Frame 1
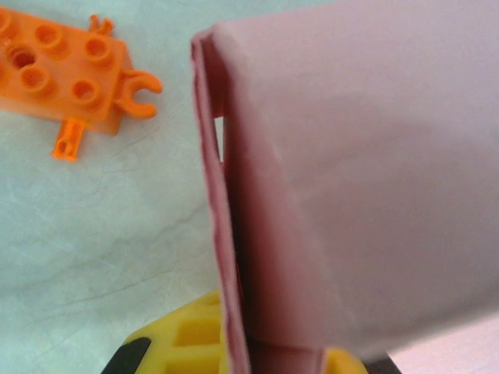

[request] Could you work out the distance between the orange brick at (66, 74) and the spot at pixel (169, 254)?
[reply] Looks like 76 millimeters.
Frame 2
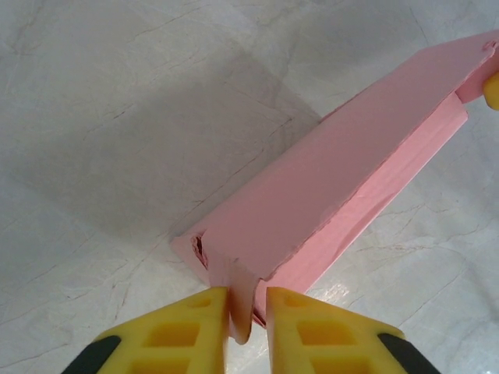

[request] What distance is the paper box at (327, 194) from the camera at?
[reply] 93 millimeters from the camera.
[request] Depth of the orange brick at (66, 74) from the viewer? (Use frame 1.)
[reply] Its depth is about 105 millimeters.
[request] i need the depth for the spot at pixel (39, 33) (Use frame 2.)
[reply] Roughly 198 millimeters from the viewpoint.
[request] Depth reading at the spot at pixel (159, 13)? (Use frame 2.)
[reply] Its depth is about 225 millimeters.
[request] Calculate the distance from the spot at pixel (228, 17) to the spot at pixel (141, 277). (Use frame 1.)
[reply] It's about 121 millimeters.
